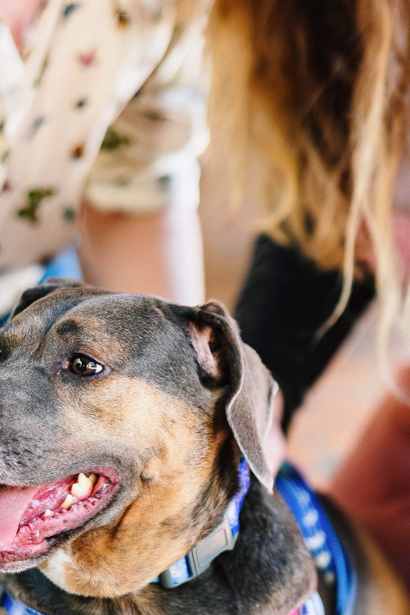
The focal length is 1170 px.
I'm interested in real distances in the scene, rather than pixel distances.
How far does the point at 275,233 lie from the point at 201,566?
1464 millimetres

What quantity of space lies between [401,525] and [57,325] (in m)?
1.64

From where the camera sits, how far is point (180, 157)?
3466mm

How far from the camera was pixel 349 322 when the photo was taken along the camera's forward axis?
3311 millimetres

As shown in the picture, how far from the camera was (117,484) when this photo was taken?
192 centimetres

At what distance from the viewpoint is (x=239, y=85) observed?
3202mm

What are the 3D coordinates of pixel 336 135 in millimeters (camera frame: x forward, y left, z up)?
(3108, -345, 451)

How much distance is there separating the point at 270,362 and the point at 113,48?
3.01ft

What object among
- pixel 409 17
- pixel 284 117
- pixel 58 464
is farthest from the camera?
pixel 284 117

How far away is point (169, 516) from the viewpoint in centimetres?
197

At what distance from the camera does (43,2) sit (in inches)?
113

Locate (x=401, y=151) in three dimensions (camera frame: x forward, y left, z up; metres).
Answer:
(2.73, -0.46, 0.36)

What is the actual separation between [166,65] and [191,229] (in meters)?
0.49

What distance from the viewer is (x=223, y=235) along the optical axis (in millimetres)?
7498

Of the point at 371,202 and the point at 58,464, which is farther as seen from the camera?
the point at 371,202

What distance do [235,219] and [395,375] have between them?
35.1 inches

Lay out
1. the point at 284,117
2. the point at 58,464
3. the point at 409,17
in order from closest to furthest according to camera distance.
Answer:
the point at 58,464 < the point at 409,17 < the point at 284,117

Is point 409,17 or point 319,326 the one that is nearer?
point 409,17

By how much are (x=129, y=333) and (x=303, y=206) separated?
1.30m

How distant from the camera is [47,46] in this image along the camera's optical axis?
2872 mm

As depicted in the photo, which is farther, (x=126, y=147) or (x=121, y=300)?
(x=126, y=147)

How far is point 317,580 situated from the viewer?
2322 millimetres

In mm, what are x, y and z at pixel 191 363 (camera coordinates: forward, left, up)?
(2030, 22, -97)
